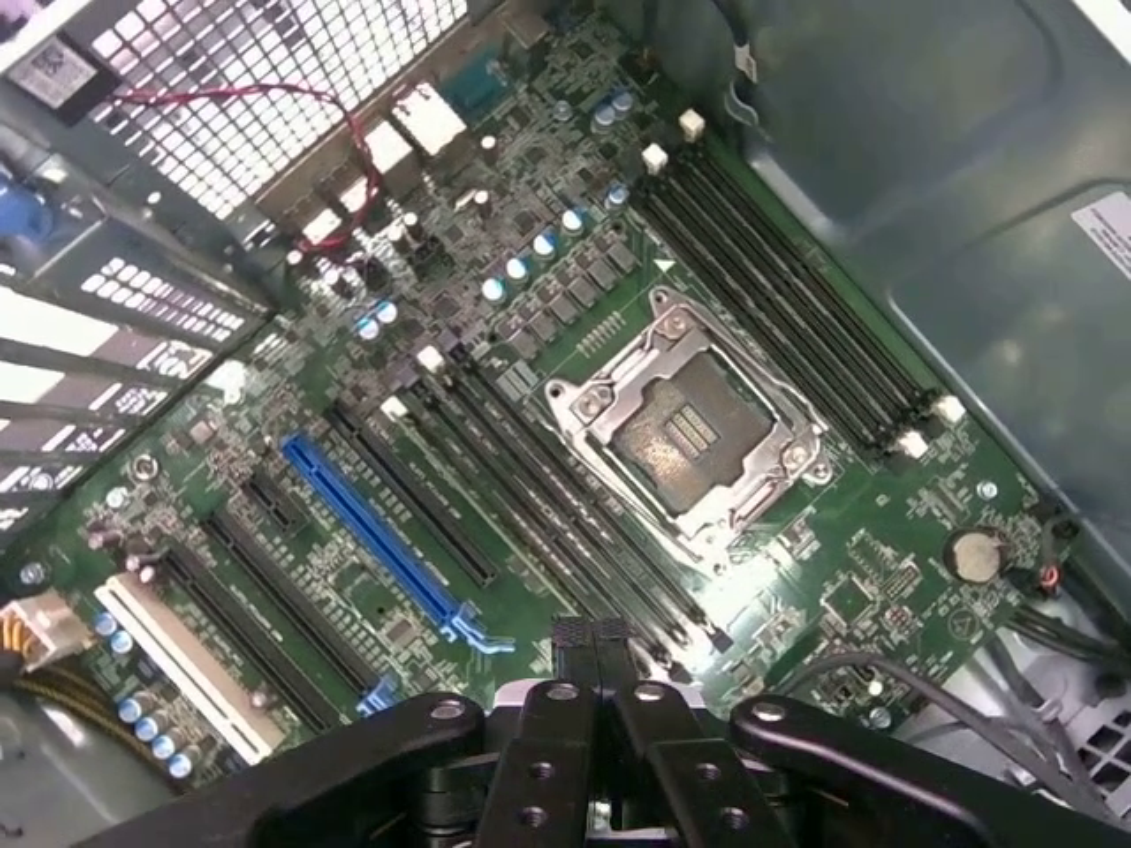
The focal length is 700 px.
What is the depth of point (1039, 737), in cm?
29.1
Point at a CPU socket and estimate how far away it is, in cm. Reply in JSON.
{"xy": [690, 428], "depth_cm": 27.4}
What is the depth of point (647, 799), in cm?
8.6
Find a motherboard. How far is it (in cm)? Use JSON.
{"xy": [594, 389], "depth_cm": 27.2}
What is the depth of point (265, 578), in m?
0.260
